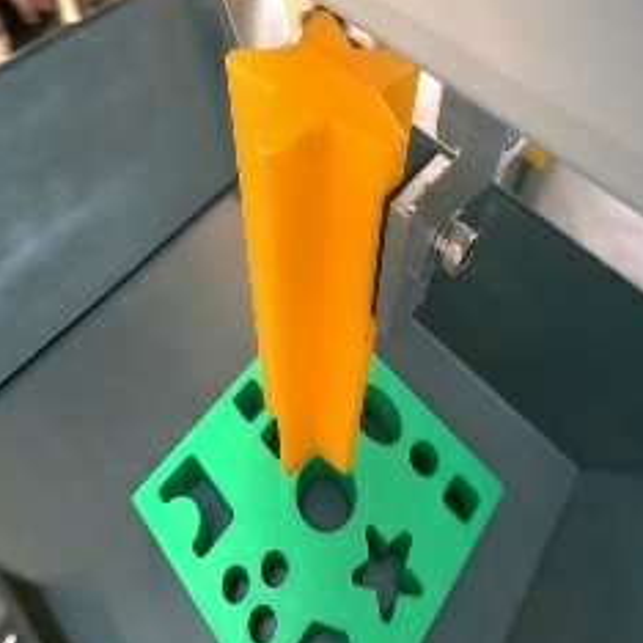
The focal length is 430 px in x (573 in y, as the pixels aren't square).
[request] Distance between the surface at <34, 207> and the surface at <168, 108> please
Use centimetres. No need to be exact. Tell me briefly.
[reply] 19 cm or so.
[request] Estimate how far from the lens the surface at <168, 108> is. Use centimetres. No need to be exact. Answer in a sentence.
[reply] Its depth is about 56 cm.
[request] I'd like the distance from the camera to the surface at <34, 207>. Use centimetres. No need to be exact. Tell me briefly.
[reply] 48 cm or so.
[request] If you measured straight from the surface at <336, 311> to the surface at <114, 229> with a ruler, what would you get? Use centimetres. No need to be exact. Tell me briefly.
[reply] 45 cm
